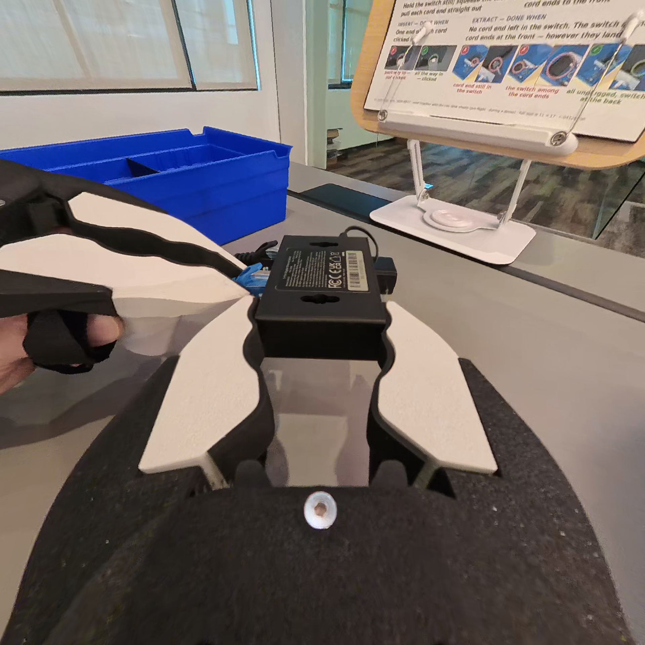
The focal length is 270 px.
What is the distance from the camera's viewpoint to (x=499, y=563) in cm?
4.3

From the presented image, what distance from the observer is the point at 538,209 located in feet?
8.275

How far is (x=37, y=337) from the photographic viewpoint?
10.9 cm

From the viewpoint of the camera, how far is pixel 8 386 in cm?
14.4

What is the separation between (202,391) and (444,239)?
1.340ft

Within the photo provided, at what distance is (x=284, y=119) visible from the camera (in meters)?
3.066

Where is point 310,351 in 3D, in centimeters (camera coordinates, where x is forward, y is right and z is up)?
(11.8, -0.5, -1.3)

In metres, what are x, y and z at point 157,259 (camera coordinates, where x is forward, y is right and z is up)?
(0.121, -0.074, 0.028)

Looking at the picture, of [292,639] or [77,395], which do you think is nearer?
[292,639]

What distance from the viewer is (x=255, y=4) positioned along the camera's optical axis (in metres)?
2.460

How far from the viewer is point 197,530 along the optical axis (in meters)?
0.046

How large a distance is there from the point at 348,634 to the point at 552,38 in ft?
1.396

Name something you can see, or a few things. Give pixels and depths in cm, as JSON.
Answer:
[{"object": "switch", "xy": [321, 279], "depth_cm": 12.9}]

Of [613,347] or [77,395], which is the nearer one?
[77,395]

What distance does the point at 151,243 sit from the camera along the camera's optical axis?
0.136m

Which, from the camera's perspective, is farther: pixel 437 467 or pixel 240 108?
pixel 240 108

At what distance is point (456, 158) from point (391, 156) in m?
0.984

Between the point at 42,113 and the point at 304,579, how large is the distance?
117.40 inches
